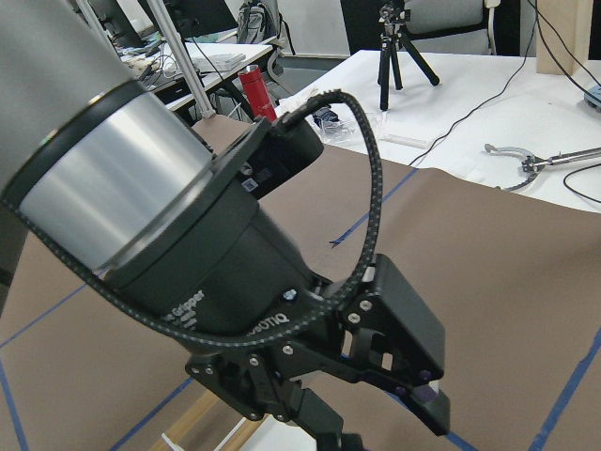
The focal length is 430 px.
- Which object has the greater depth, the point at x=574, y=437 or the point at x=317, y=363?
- The point at x=574, y=437.
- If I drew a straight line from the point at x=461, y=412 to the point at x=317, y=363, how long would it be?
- 36.1 centimeters.
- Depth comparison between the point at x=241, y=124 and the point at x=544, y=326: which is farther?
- The point at x=241, y=124.
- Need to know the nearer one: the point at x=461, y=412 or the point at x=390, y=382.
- The point at x=390, y=382.
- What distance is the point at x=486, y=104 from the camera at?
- 115.2 centimeters.
